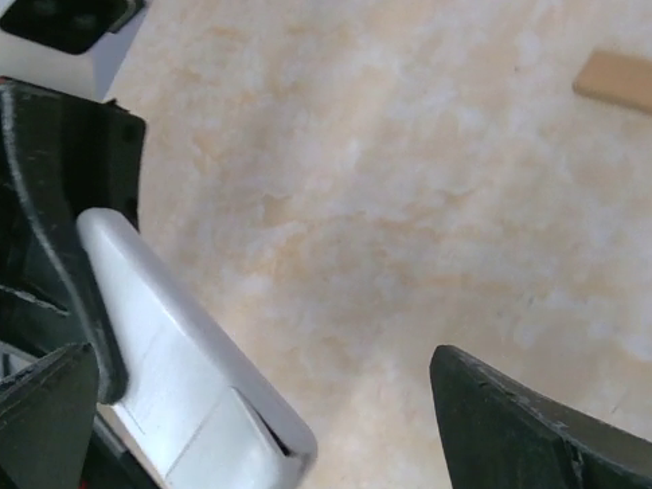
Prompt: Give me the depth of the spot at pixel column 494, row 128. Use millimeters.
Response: 393 mm.

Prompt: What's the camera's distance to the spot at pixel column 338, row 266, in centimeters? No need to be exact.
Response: 43 cm.

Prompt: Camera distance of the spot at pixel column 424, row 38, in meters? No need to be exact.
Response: 0.44 m.

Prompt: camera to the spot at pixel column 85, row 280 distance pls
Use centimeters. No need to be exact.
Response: 21 cm.

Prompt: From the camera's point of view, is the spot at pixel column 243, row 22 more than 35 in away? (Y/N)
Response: N.

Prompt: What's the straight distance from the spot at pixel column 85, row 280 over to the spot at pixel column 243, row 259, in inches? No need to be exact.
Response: 11 in.

